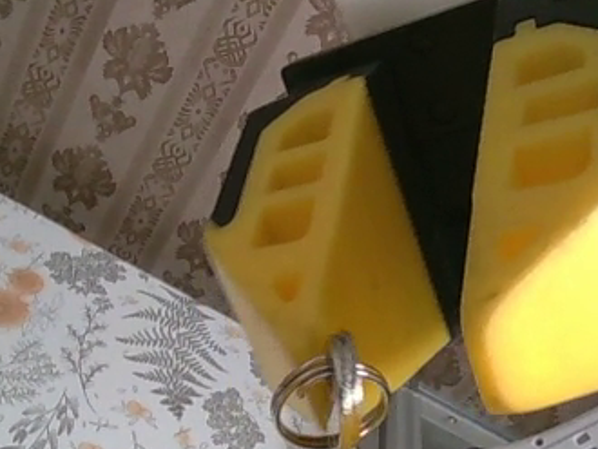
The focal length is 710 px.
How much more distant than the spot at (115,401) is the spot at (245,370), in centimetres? From the camera, the spot at (245,370) is more distant than the spot at (115,401) by 11.0 centimeters.
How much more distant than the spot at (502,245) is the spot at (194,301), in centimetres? From the camera, the spot at (194,301) is more distant than the spot at (502,245) by 59.3 centimeters.
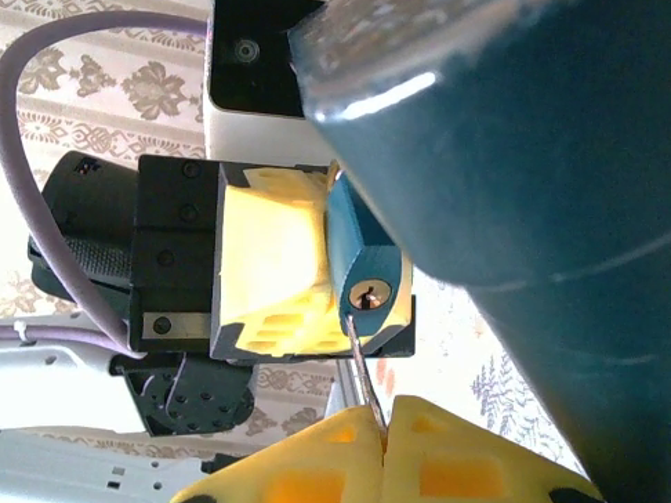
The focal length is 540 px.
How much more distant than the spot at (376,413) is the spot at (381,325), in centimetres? From the camera, the spot at (381,325) is more distant than the spot at (376,413) by 2.8 centimeters.
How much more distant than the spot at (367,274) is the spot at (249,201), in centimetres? From the camera, the spot at (249,201) is more distant than the spot at (367,274) by 3.2 centimeters.
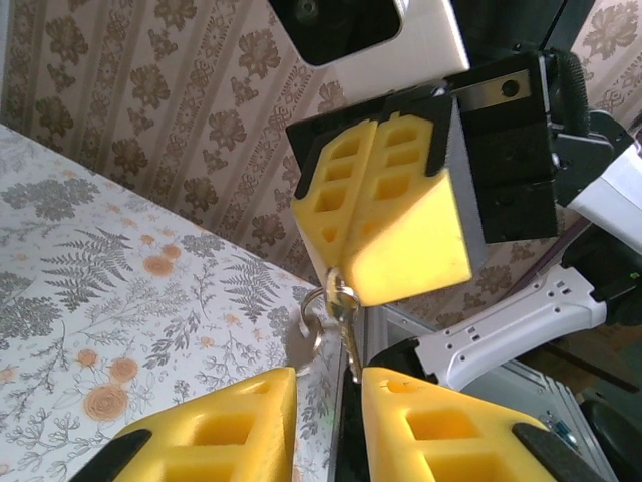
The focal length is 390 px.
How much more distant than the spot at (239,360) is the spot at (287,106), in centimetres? From the camera, the spot at (287,106) is more distant than the spot at (239,360) by 13.0 centimeters.
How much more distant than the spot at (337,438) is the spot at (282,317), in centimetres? From the camera, the spot at (282,317) is more distant than the spot at (337,438) by 12.1 centimeters.
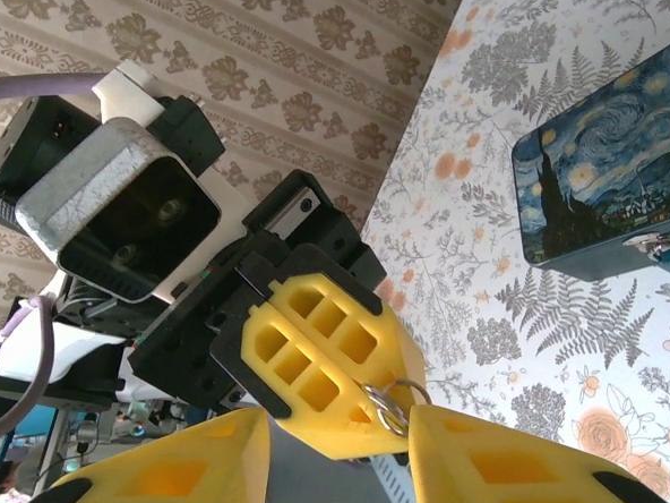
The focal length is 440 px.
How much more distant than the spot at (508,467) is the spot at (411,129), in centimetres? From the camera, the spot at (411,129) is more distant than the spot at (508,467) by 65.3 centimeters.
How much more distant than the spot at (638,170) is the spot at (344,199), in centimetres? From the camera, the spot at (344,199) is more distant than the spot at (638,170) by 52.6 centimeters.
